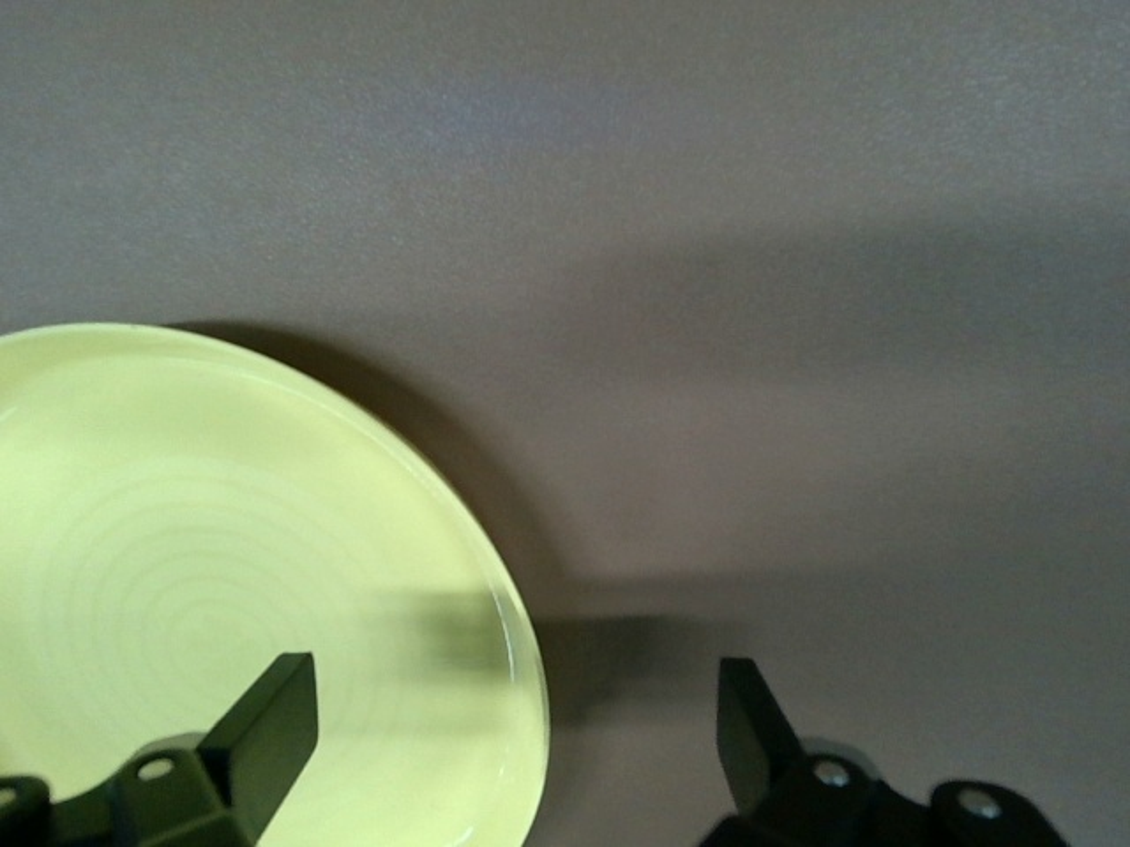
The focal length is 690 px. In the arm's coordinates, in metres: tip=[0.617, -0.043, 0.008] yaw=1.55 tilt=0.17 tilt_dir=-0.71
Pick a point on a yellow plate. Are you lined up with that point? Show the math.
Yellow plate: pixel (209, 516)
Where the gripper would land: (524, 674)
Gap right in the picture ≈ -0.079 m
Gap up in the picture ≈ 0.036 m
Picture right, in the arm's axes = (cos(yaw), sin(yaw)) = (cos(1.55), sin(1.55)) = (0.021, 1.000)
Picture up, in the arm's axes = (-sin(yaw), cos(yaw)) = (-1.000, 0.021)
Move = gap right × picture right + gap up × picture up = -0.079 × (0.021, 1.000) + 0.036 × (-1.000, 0.021) = (-0.038, -0.078) m
Goal = tip + move = (0.617, -0.043) + (-0.038, -0.078) = (0.579, -0.121) m
Length of the move = √((-0.038)² + (-0.078)²) = 0.087 m
Lined up (within 0.02 m)? 0.087 ≥ 0.02, so no
